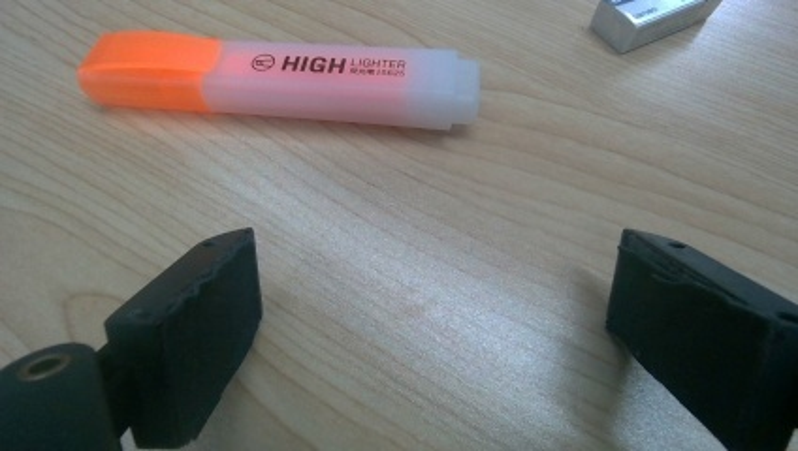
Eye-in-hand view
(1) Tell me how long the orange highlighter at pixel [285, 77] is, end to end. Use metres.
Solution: 0.120m
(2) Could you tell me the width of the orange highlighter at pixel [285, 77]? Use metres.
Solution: 0.022m
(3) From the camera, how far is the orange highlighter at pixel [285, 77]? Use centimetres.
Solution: 11.9cm
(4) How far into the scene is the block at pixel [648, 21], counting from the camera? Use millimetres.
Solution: 135mm
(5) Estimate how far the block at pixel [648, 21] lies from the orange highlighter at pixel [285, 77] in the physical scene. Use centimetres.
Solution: 12.0cm
